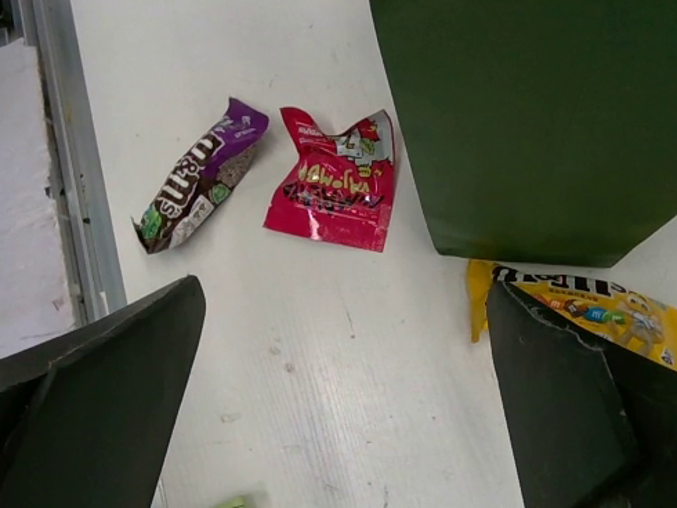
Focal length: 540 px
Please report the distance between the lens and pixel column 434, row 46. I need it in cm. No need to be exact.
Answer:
around 15 cm
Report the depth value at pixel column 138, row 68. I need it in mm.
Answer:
around 462 mm
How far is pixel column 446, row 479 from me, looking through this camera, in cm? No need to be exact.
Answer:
around 33 cm
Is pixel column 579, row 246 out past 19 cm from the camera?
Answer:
yes
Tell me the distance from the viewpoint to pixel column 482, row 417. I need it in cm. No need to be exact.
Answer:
around 33 cm
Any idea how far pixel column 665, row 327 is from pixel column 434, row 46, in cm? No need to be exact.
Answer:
around 23 cm
